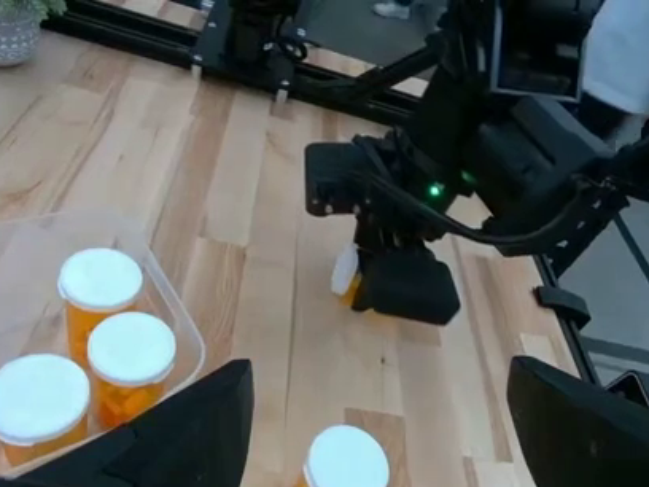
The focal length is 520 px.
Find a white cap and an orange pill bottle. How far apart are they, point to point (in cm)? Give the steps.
White cap: pixel (37, 390), depth ≈ 22.0 cm
Orange pill bottle: pixel (101, 272), depth ≈ 30.2 cm
Gap in the image plane ≈ 5.4 cm
Depth gap = 30.2 - 22.0 = 8.2 cm
Distance = √(gap in the image plane² + depth gap²) = √(5.4² + 8.2²) = 9.8 cm
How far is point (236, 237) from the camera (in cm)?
46.4
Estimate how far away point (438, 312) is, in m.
0.35
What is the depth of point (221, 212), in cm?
48.1
